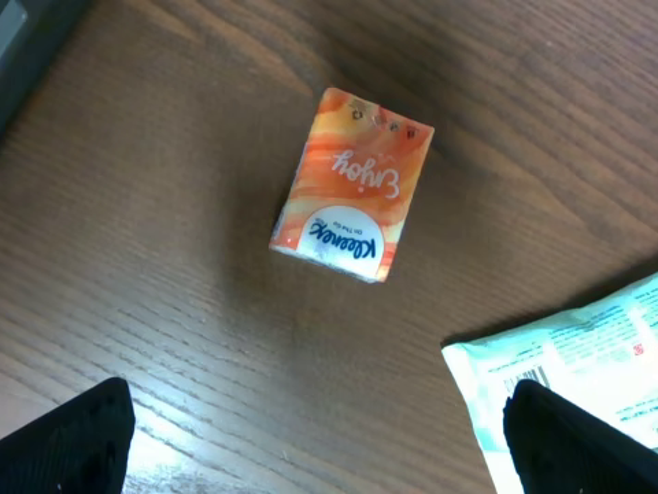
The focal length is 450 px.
The camera sees the surface at 150,417 at a depth of 0.200 m.
The surface at 464,314 lies at roughly 0.228 m from the camera.
The surface at 294,461 has a depth from the camera of 0.209 m.
